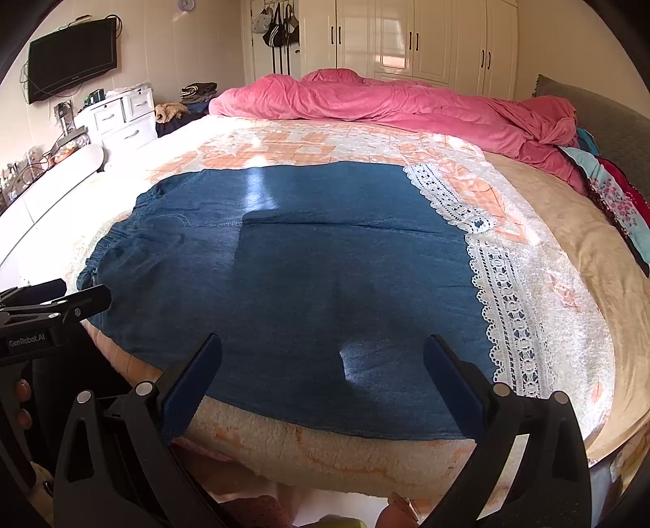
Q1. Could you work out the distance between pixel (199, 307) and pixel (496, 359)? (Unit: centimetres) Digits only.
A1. 23.5

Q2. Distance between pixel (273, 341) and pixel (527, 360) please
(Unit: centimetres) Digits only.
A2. 20.2

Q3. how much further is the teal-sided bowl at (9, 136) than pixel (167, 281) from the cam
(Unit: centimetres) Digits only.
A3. No teal-sided bowl visible

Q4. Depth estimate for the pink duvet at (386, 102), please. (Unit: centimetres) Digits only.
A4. 68.0

